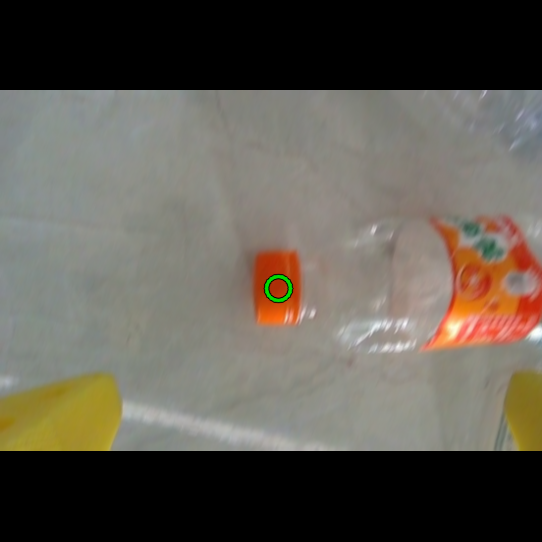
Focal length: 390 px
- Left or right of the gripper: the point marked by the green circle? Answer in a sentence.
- For the point marked by the green circle, it's left.
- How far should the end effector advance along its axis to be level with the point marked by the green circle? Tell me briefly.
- Approximately 6.2 centimetres.
